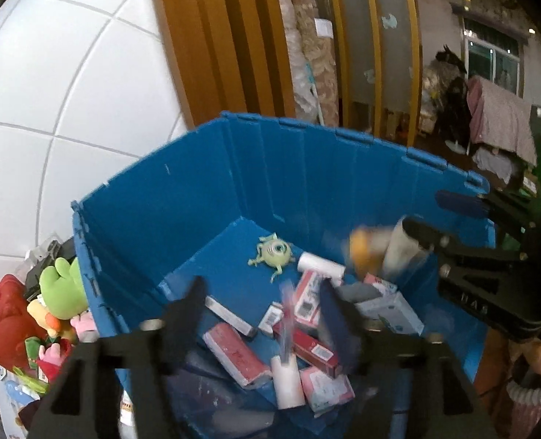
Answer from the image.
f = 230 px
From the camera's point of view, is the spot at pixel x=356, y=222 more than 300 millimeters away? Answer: Yep.
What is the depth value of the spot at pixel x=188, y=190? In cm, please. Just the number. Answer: 49.2
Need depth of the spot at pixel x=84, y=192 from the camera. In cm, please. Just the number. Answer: 57.5
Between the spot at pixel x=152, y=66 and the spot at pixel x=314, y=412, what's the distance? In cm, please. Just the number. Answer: 103.1
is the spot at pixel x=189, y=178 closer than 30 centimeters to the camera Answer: Nope.
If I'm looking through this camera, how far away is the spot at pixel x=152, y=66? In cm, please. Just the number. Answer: 57.4
